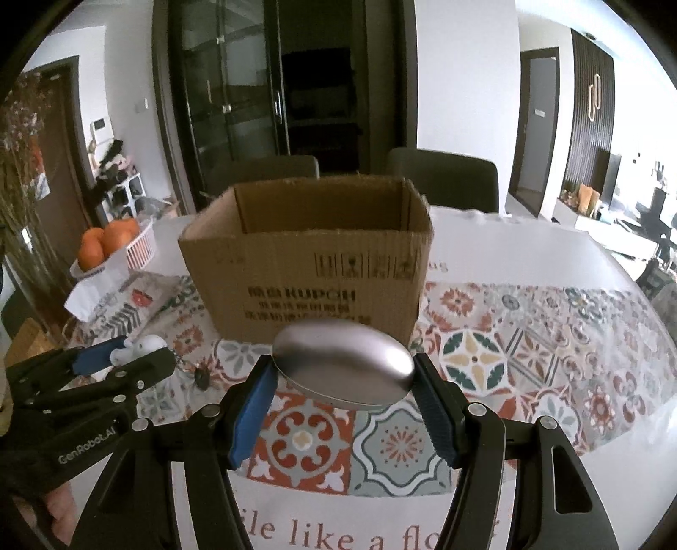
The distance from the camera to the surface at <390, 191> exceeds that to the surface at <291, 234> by 4.3 in.
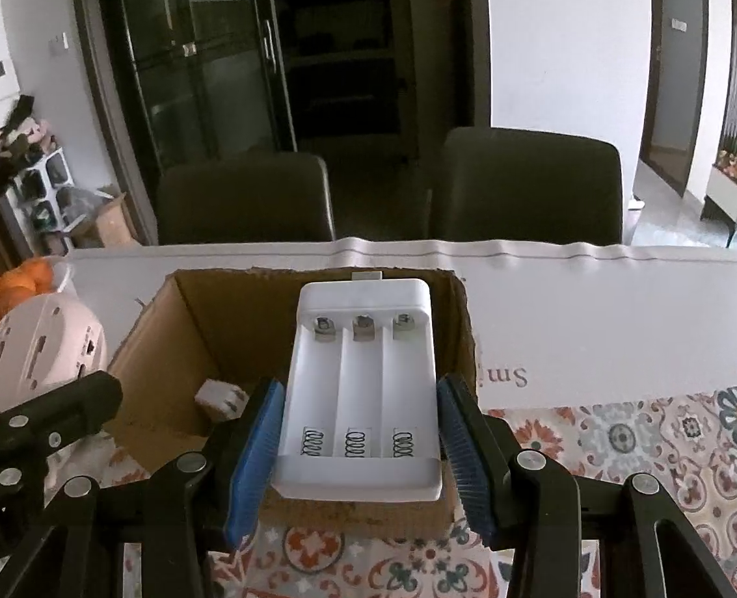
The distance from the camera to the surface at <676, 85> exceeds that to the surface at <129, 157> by 25.8 in.
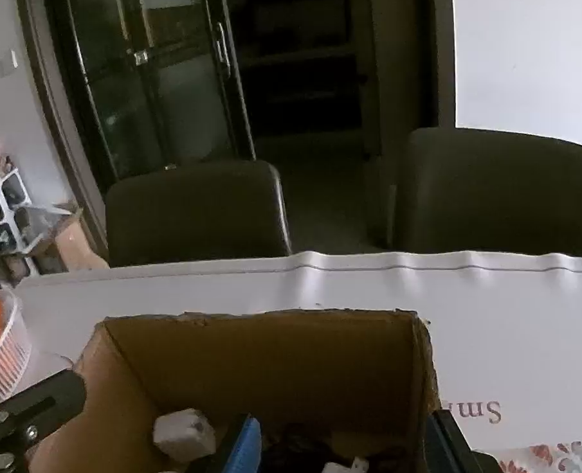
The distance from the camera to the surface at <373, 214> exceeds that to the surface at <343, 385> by 56.3 in.
